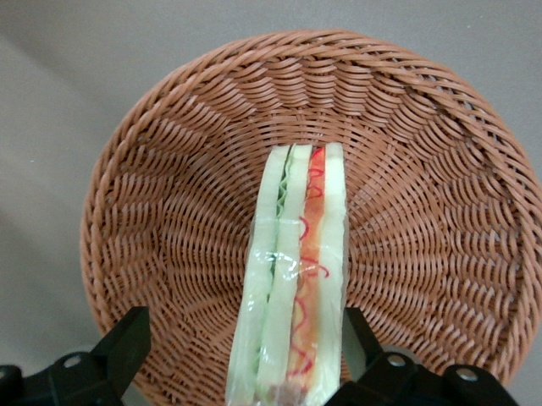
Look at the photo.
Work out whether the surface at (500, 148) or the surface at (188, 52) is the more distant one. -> The more distant is the surface at (188, 52).
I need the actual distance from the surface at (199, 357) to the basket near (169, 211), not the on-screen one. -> Roughly 122 millimeters in a straight line.
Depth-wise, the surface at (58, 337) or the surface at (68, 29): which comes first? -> The surface at (68, 29), it seems.
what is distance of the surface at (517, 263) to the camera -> Close to 197 millimeters.
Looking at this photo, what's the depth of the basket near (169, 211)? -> Its depth is about 255 millimeters.
